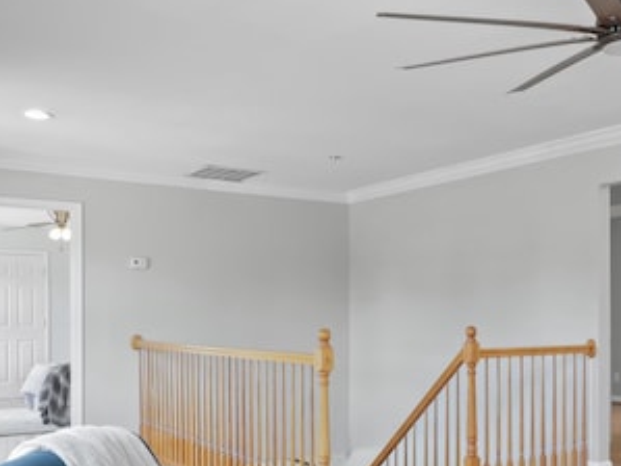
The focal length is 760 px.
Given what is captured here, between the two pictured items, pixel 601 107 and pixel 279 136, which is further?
pixel 279 136

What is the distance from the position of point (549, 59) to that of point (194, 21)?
1.75 meters

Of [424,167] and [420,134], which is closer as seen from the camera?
[420,134]

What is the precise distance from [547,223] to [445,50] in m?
2.50

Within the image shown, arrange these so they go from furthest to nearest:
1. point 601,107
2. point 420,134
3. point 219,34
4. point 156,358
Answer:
point 156,358 → point 420,134 → point 601,107 → point 219,34

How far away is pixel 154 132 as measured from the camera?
5.90m

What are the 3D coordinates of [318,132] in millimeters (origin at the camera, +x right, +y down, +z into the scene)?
(85, -708, 5712)

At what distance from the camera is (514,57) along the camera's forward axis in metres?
3.96

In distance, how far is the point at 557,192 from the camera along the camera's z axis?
19.2ft

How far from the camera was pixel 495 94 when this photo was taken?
4613 millimetres

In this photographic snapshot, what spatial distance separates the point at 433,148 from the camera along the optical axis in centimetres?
618

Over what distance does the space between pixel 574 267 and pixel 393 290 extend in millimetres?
2392

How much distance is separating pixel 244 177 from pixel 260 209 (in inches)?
22.9

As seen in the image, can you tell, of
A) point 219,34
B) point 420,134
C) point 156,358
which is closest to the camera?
point 219,34

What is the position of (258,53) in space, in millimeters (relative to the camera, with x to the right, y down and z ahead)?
(-235, -887, 4112)

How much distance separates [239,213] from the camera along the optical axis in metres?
7.92

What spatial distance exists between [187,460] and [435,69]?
11.9 feet

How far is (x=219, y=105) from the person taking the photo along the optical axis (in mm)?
5119

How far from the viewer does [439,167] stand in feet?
22.8

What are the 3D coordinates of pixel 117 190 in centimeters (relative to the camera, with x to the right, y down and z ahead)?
(-168, -35, 737)

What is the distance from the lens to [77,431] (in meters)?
2.01

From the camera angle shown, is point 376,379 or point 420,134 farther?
point 376,379

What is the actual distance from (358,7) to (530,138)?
2690 millimetres
